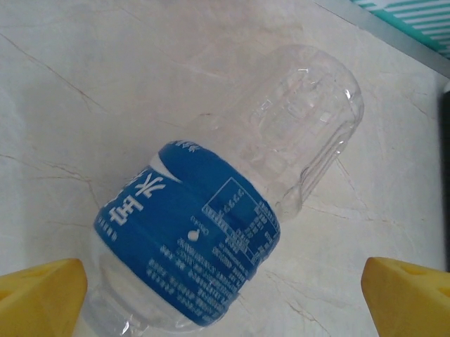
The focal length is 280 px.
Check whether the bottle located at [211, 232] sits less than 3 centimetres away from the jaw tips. yes
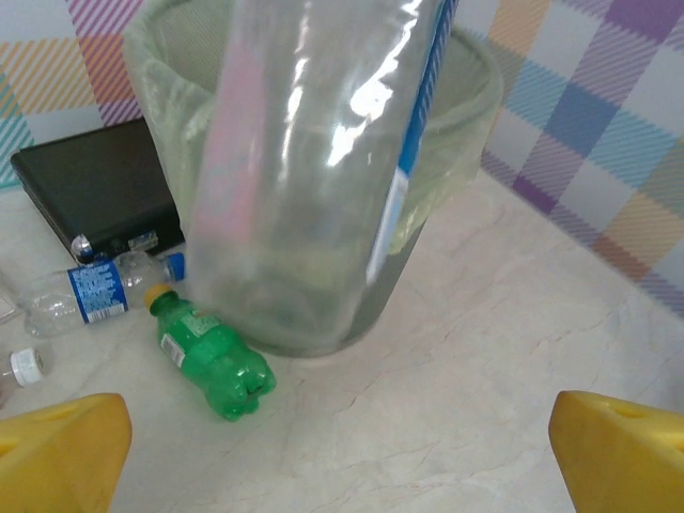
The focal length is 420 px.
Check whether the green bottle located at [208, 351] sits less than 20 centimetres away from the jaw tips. no
